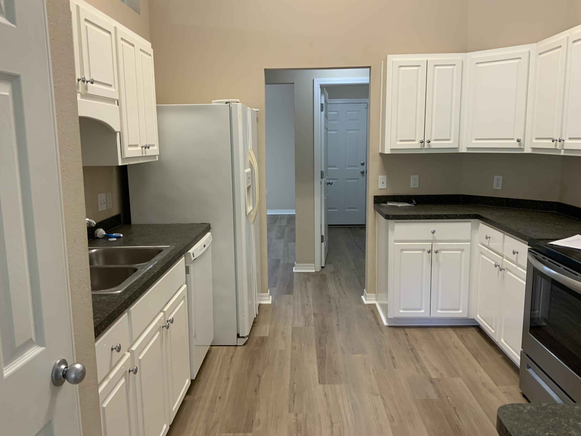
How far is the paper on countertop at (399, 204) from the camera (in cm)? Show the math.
Edge pixels: (381, 203), (414, 205)
Physical span ~ 28.2 cm
Span in pixels = sqrt((414 - 381)**2 + (205 - 203)**2) = 33 px
Focal length ~ 490 px
Depth = focal length * physical span / span in pixels = 490 * 28.2 / 33 = 418.7 cm
